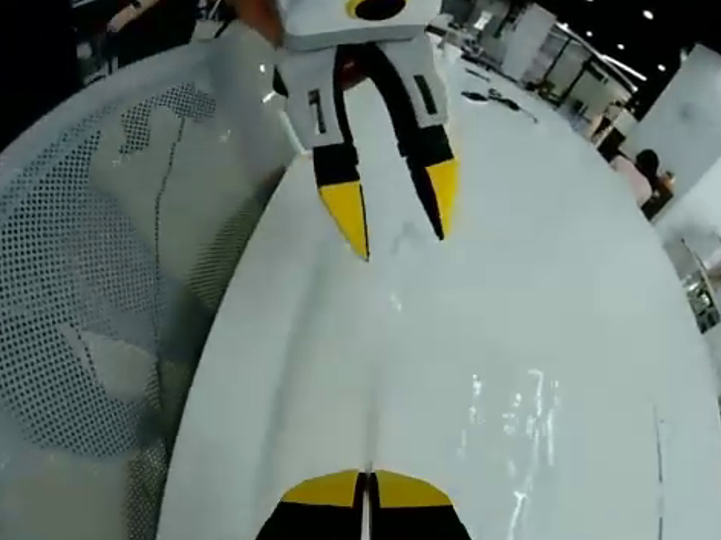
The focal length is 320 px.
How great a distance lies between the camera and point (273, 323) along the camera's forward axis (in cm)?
22.1

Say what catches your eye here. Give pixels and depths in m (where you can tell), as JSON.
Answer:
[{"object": "white mesh chair", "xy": [42, 366]}, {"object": "bag", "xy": [516, 396], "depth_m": 0.243}]

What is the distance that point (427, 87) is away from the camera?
142 millimetres

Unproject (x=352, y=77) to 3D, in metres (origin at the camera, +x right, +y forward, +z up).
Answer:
(-0.005, 0.161, 0.111)

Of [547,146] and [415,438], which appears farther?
[547,146]

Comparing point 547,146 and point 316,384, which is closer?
point 316,384

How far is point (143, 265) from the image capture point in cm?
17.8

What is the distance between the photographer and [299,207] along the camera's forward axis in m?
0.298

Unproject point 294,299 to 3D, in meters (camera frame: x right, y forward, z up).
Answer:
(-0.049, 0.238, -0.021)

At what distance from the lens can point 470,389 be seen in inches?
9.25

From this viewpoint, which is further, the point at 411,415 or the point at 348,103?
the point at 348,103

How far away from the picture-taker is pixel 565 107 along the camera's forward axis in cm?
481.8

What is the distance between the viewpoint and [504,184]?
1.549 ft

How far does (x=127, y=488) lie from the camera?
11.6 cm

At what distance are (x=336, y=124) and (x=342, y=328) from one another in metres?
0.148

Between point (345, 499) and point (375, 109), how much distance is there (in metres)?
0.540

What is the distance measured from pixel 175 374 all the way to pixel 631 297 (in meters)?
0.679

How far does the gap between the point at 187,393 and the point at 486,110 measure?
867mm
